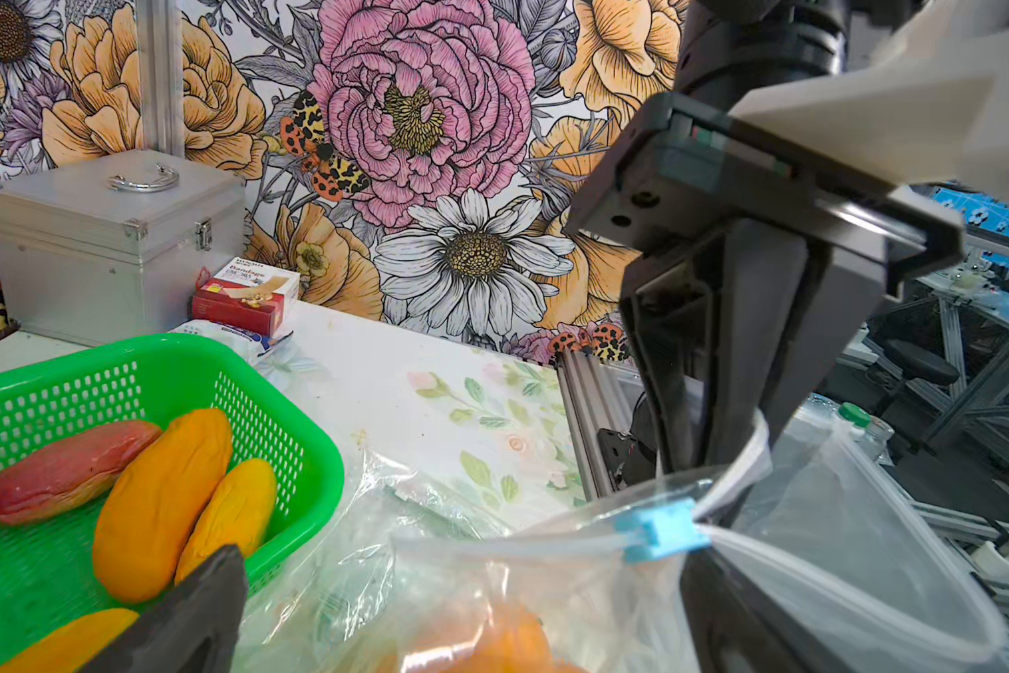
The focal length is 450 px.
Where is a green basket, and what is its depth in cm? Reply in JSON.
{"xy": [14, 581], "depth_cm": 32.5}
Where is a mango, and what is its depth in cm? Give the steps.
Pixel: (165, 486)
Edges: (118, 480), (197, 519)
Span in pixels = √((197 − 118)² + (519 − 480)²) = 88 px
Actual span ≈ 6.7 cm
Depth = focal length × actual span ÷ span in pixels = 450 × 6.7 ÷ 88 = 34.3 cm
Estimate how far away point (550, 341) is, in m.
0.856
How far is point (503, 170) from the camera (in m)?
0.722
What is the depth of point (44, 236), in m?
0.477
